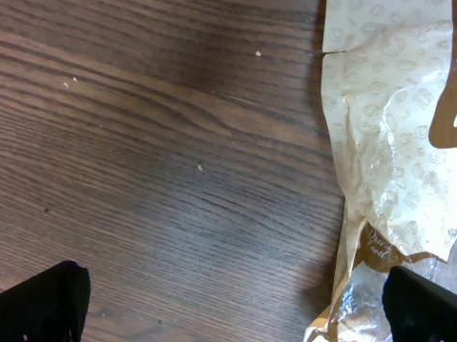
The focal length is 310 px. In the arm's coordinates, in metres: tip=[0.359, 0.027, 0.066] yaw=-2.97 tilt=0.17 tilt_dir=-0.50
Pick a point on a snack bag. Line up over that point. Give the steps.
Snack bag: at (429, 89)
Going straight down, the gripper lands at: (250, 188)
Gap right in the image: about 0.066 m
Gap up in the image: about 0.054 m
Image right, in the arm's axes = (cos(yaw), sin(yaw)) = (cos(-2.97), sin(-2.97)) = (-0.985, -0.171)
Image up, in the arm's axes = (-sin(yaw), cos(yaw)) = (0.171, -0.985)
Move = gap right * image right + gap up * image up = 0.066 * (-0.985, -0.171) + 0.054 * (0.171, -0.985) = (-0.056, -0.064) m
Target = tip + move = (0.359, 0.027) + (-0.056, -0.064) = (0.303, -0.037) m
Length of the move = sqrt((-0.056)^2 + (-0.064)^2) = 0.085 m
Lined up before moving (within 0.02 m)? 0.085 >= 0.02, so no
